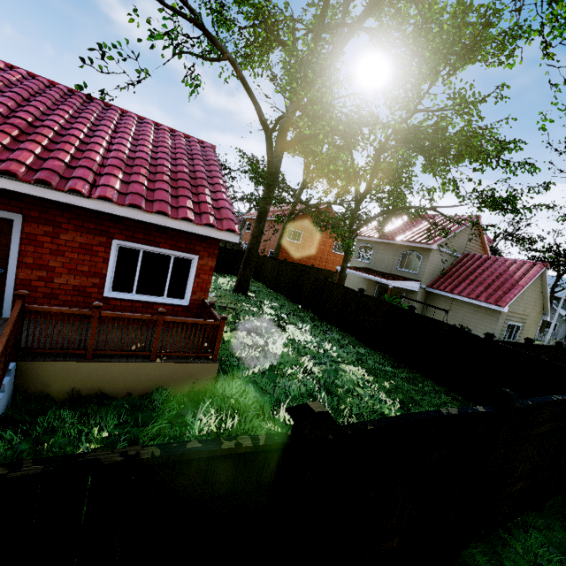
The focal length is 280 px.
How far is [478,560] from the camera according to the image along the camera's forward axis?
4160 mm

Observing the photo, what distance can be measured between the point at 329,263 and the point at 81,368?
33.4 metres

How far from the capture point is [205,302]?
25.3 feet

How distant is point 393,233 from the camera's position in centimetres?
2436

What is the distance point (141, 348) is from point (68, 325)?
5.97 ft

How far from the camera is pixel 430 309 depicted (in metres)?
21.3

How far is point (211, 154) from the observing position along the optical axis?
10508mm

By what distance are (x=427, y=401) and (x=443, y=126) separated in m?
15.4

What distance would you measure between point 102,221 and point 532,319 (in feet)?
83.8

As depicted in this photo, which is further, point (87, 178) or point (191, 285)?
point (191, 285)

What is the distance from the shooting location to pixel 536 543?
4.73 metres

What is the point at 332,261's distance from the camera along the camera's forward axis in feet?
121

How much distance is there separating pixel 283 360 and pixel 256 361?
105 centimetres

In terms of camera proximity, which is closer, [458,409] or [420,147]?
[458,409]

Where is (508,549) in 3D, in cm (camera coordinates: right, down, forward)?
(352, 417, 443)

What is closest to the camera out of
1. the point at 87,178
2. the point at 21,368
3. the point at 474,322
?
the point at 21,368

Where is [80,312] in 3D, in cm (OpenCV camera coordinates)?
(-362, 53, 505)

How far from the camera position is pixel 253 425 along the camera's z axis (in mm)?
5477

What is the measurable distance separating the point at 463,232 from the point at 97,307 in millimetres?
24697

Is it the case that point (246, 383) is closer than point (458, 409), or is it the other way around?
point (458, 409)

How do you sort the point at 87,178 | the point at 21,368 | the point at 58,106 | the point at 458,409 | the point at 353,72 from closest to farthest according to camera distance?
1. the point at 458,409
2. the point at 21,368
3. the point at 87,178
4. the point at 58,106
5. the point at 353,72

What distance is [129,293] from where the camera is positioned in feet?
23.4

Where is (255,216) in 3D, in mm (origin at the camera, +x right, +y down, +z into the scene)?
(-3922, -9401, 39844)
